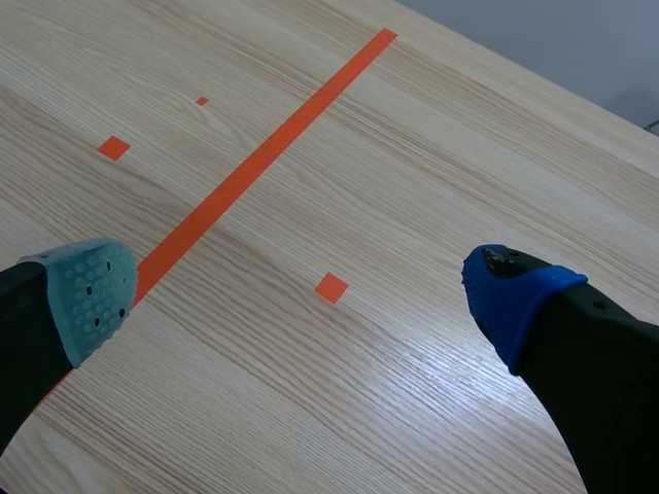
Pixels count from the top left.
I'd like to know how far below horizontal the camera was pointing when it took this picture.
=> 61 degrees
